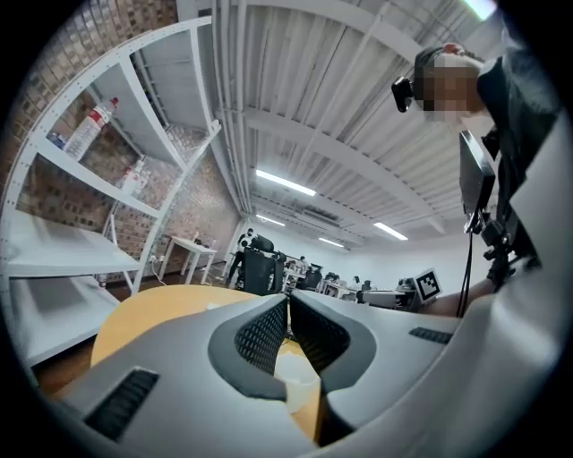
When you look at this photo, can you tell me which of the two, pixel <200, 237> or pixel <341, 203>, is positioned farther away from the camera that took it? pixel <341, 203>
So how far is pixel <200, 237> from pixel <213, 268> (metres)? about 1.35m
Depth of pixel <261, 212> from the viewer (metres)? about 4.27m
